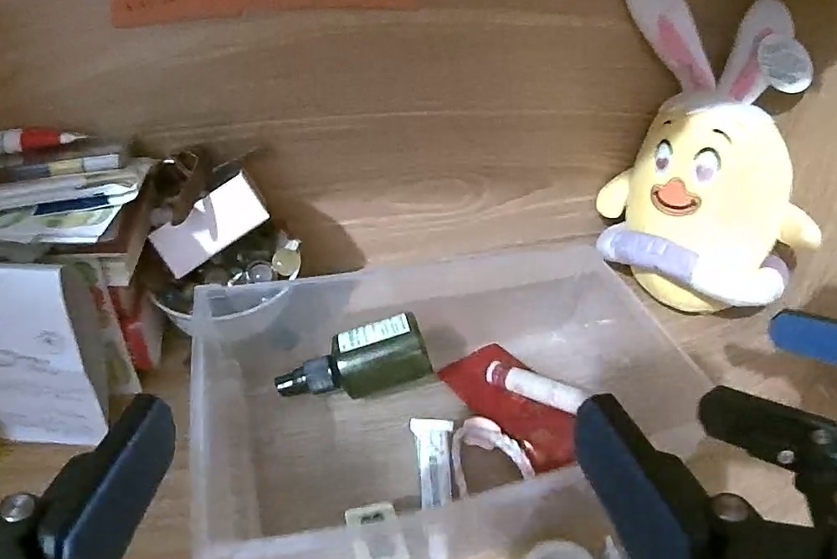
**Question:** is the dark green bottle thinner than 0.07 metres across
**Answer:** yep

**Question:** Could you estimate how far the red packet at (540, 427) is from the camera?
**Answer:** ~0.283 metres

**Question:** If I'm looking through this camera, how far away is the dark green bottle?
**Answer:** ~0.294 metres

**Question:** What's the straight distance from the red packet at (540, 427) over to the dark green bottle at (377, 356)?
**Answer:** ~0.107 metres

